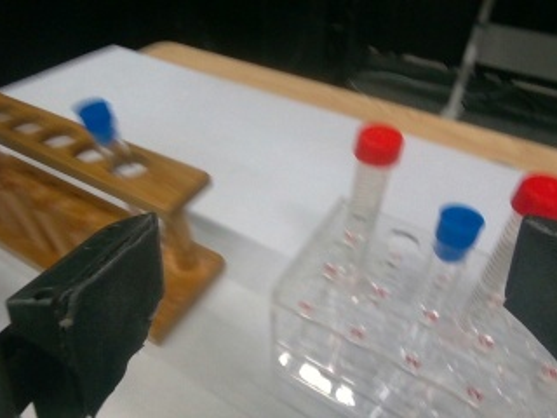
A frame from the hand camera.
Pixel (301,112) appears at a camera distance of 43.2 centimetres.
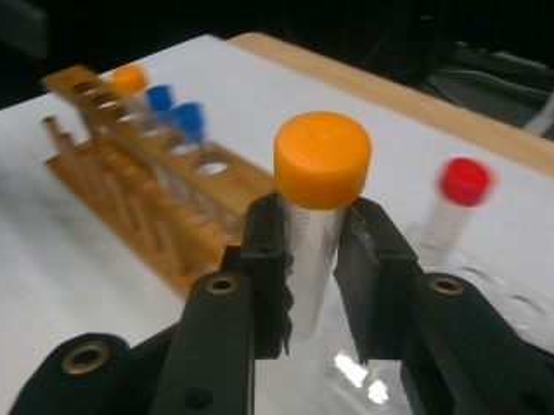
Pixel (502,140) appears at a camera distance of 41.9 centimetres.
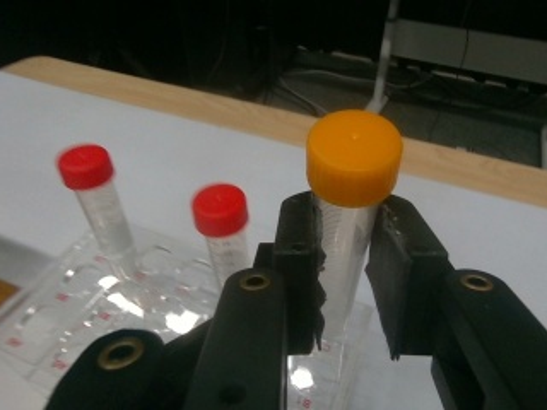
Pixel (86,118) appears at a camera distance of 44.0 centimetres.
